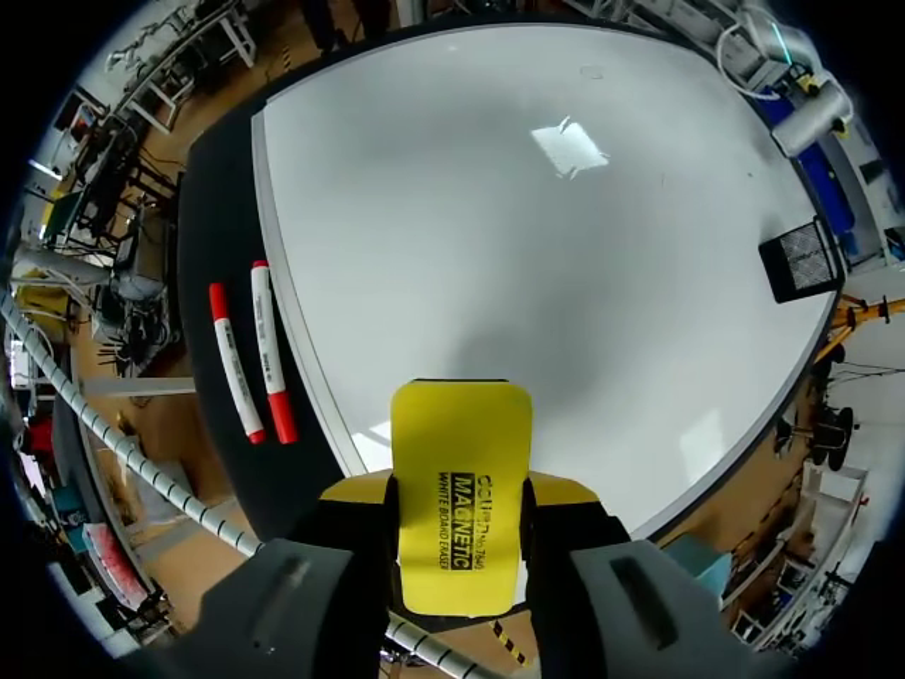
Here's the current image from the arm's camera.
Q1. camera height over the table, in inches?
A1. 7.4 inches

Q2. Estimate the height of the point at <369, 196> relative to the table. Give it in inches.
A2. 0.0 inches

